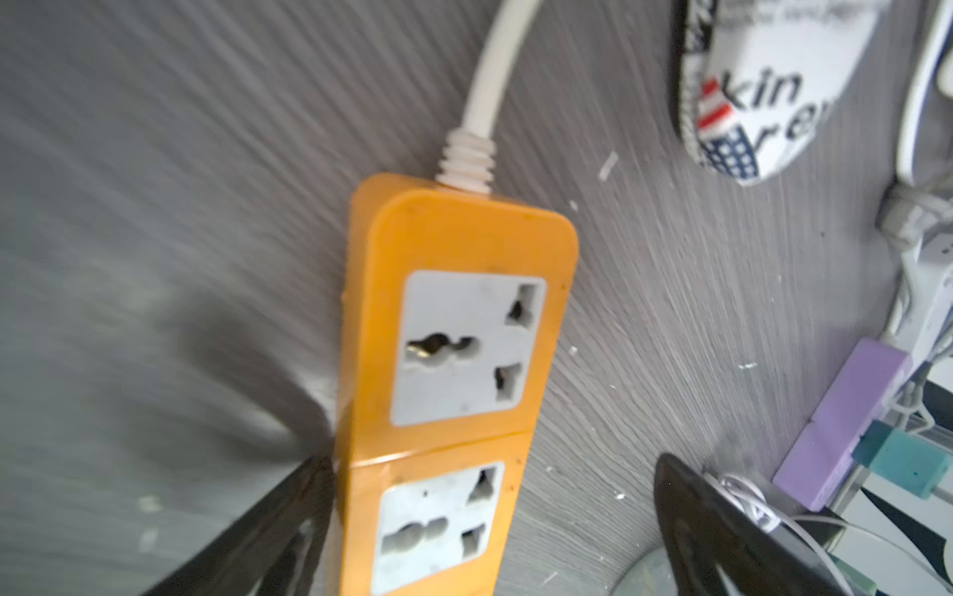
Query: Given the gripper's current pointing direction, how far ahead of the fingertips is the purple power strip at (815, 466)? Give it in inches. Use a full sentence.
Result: Along the tool axis, the purple power strip sits beyond the tool tip by 5.3 inches.
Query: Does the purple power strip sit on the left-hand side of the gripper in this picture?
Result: Nope
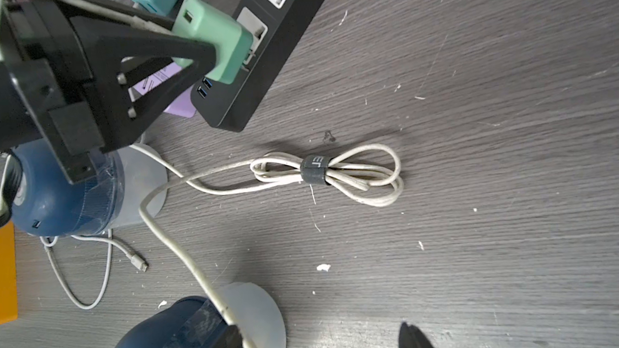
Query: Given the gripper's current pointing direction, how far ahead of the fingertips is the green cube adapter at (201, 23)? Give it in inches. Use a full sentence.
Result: Along the tool axis, the green cube adapter at (201, 23) sits beyond the tool tip by 5.8 inches.
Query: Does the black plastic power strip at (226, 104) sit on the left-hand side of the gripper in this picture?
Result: Yep
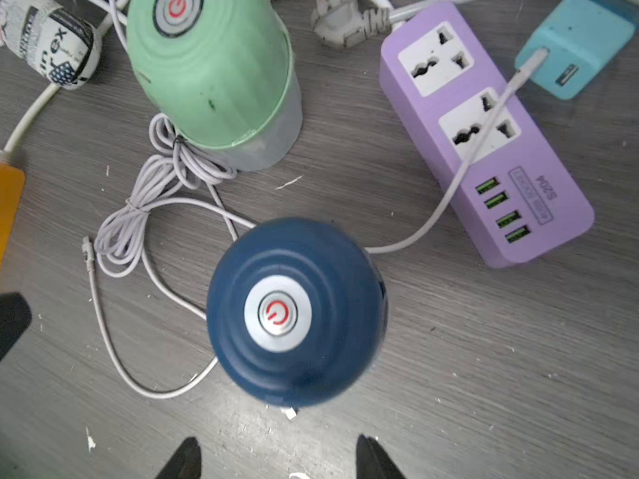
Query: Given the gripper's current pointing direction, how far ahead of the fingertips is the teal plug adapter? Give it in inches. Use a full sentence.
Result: Along the tool axis, the teal plug adapter sits beyond the tool tip by 5.8 inches.
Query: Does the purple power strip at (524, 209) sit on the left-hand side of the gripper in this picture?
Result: Nope
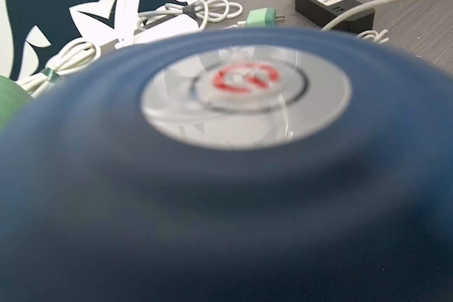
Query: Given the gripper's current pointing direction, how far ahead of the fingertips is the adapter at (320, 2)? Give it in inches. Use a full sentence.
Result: Along the tool axis, the adapter at (320, 2) sits beyond the tool tip by 13.8 inches.
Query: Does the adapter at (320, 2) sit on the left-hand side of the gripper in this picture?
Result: Nope
